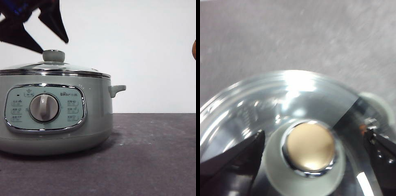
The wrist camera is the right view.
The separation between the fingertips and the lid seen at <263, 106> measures 5 inches.
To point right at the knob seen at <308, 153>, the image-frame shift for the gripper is down.
